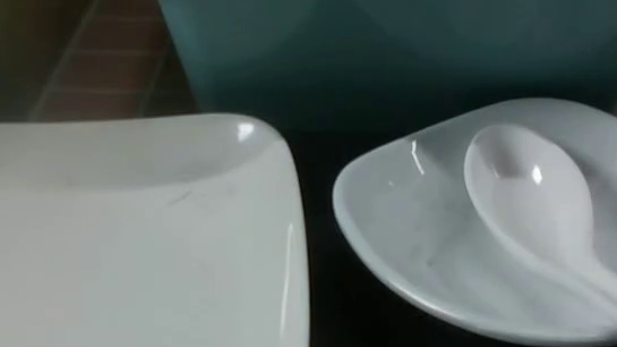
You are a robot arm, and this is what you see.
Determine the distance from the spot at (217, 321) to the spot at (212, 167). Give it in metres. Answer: 0.073 metres
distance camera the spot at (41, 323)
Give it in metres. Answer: 0.355 metres
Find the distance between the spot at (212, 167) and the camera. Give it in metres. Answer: 0.401 metres
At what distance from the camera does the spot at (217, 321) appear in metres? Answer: 0.352 metres
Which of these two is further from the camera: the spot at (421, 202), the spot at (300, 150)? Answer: the spot at (300, 150)
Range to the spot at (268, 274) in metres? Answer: 0.366 metres
